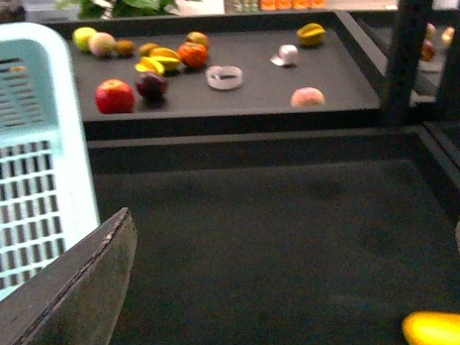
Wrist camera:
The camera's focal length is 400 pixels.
Moving the white roll over to the ridged yellow fruit located at (312, 34) requires a horizontal shift in the frame to the right.
To place the orange fruit located at (192, 54) at the ridged yellow fruit located at (312, 34), the robot would have to move it horizontally to the right in the image.
The way the ridged yellow fruit located at (312, 34) must go, vertically in the frame, to land at the apple is down.
Shifting the apple located at (114, 95) onto where the orange fruit located at (192, 54) is means going, along the camera's axes, 15.9 cm right, 14.7 cm up and 23.0 cm forward.
